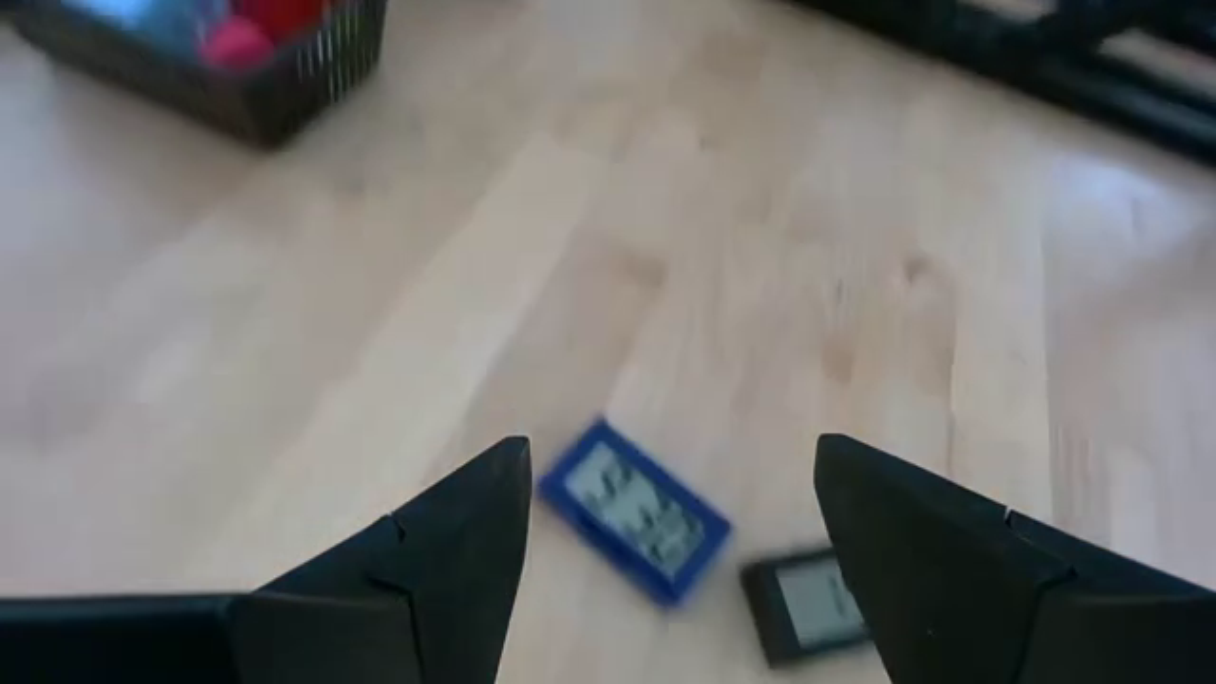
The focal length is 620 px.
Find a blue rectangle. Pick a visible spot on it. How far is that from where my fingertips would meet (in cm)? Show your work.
Where the fingertips would meet: at (670, 456), depth ≈ 11.0 cm
Blue rectangle: at (635, 510), depth ≈ 21.3 cm
Forward = object depth - fingertip depth = 21.3 - 11.0 = 10.3 cm
Right of the fingertips ≈ -0.2 cm
Down from the fingertips ≈ 3.7 cm
Straight-line distance = √(forward² + right² + down²) = √(10.3² + (-0.2)² + 3.7²) = 10.9 cm
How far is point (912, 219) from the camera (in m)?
0.34
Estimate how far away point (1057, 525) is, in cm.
25.0
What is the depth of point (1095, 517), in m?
0.25
